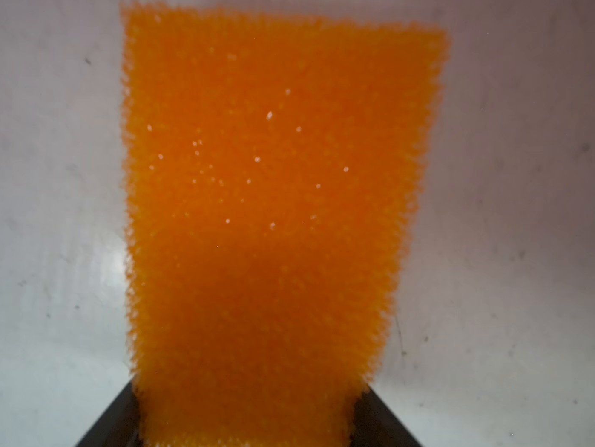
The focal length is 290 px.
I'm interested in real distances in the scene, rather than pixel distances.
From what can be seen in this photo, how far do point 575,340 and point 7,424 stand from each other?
0.751 feet

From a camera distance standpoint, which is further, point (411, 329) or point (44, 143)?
point (411, 329)

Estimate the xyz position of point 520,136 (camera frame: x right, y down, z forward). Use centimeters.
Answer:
(6.9, -2.6, 10.7)

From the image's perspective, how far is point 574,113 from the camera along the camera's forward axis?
108mm

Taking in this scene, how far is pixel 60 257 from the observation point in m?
0.090

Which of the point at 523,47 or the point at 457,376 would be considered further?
the point at 457,376

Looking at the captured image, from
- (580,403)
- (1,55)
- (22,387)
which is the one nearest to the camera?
(1,55)

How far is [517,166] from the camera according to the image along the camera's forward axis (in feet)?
0.360

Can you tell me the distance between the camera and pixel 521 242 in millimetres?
116

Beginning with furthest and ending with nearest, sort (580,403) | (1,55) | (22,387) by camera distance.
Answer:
(580,403)
(22,387)
(1,55)

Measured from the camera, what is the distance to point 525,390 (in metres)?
0.131

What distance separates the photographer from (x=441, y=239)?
112 millimetres

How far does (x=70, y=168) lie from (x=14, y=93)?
0.091ft

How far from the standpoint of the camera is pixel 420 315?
11.8 cm

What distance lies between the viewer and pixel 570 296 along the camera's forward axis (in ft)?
0.407

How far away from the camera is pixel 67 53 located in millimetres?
77

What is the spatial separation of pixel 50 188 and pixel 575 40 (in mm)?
172

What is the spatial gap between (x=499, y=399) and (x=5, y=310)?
196 mm

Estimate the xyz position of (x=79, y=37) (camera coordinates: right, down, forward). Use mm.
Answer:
(-68, -55, 77)

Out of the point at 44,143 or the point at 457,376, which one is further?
the point at 457,376

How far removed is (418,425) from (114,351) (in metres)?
0.127

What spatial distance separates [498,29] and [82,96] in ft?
0.426

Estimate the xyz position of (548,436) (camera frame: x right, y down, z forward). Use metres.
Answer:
(0.098, 0.079, 0.138)
